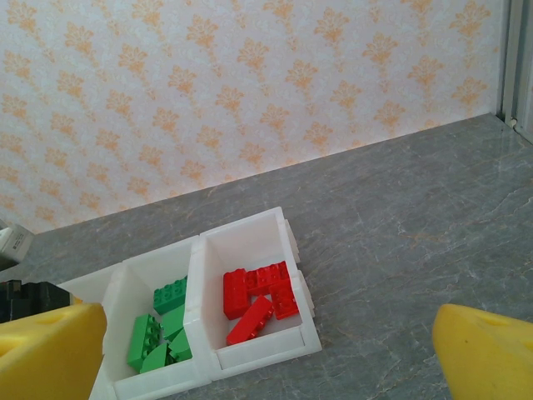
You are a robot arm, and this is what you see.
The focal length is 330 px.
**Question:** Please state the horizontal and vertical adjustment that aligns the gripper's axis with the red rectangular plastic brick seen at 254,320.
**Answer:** 0.7 inches left, 8.4 inches down.

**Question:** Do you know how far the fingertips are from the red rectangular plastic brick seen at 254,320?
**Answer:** Approx. 11.6 inches.

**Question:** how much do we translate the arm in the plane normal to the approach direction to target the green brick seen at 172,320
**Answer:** 4.8 inches left, 9.6 inches down.

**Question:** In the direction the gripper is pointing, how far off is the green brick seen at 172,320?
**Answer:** Approx. 9.1 inches.

